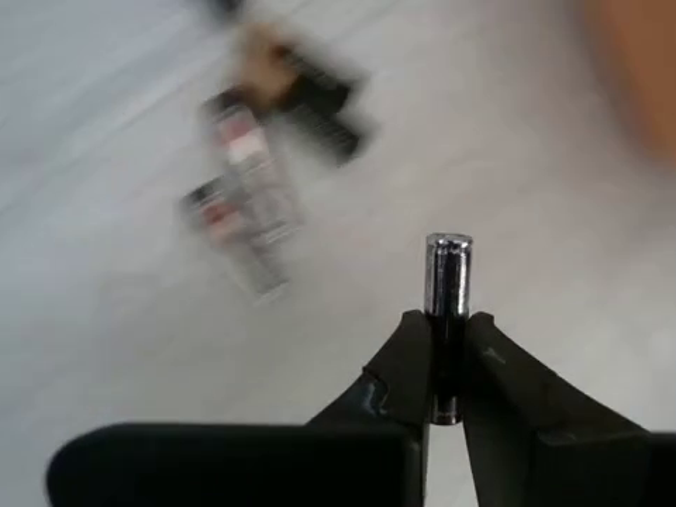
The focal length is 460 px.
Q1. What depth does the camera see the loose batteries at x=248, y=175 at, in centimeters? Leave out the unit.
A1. 17.0

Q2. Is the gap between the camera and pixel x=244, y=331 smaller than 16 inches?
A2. Yes.

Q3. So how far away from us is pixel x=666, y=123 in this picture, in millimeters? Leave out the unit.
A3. 189

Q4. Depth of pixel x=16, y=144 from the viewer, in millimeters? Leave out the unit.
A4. 155

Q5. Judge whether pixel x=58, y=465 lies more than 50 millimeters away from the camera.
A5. No.

